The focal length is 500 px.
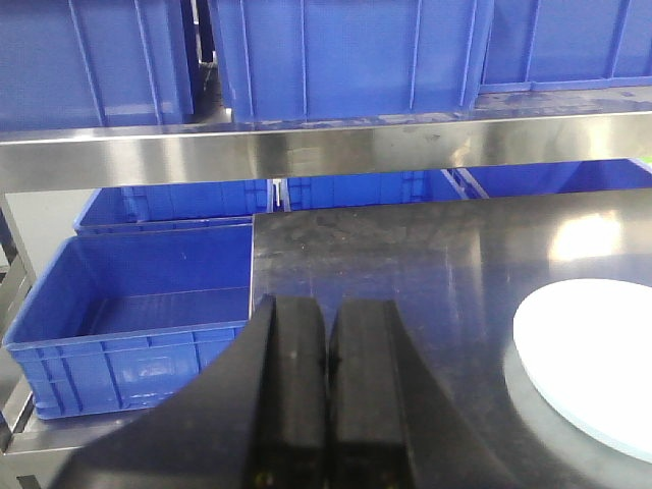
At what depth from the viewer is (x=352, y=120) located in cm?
59.8

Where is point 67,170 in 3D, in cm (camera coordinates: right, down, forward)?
(-27.4, -5.9, 56.0)

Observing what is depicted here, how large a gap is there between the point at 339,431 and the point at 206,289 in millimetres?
1123

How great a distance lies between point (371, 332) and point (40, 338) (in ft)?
3.015

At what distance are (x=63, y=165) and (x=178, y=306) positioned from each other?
608 mm

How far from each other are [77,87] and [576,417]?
574 mm

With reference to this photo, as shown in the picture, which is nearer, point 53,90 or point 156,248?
point 53,90

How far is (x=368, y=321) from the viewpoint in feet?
0.334

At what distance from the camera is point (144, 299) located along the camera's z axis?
113.9 centimetres

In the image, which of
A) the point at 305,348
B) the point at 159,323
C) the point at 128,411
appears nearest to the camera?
the point at 305,348

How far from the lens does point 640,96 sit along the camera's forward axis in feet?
2.233

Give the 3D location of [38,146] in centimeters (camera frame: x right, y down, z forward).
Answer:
(-29.8, -8.4, 54.5)

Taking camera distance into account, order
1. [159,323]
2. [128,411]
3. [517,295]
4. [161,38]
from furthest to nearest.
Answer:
[159,323] > [128,411] > [161,38] > [517,295]

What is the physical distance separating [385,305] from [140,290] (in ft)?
3.689

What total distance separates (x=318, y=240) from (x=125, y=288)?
2.426ft

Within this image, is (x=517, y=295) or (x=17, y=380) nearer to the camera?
(x=517, y=295)

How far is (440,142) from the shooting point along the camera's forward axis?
1.919 ft

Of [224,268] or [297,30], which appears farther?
[224,268]

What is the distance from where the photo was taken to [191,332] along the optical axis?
0.791 m

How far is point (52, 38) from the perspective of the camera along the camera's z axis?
542mm

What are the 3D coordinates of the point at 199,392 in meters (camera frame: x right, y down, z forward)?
(-0.018, 0.026, 0.077)

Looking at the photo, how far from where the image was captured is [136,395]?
84.9 centimetres

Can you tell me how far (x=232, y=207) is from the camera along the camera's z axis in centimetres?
143.3
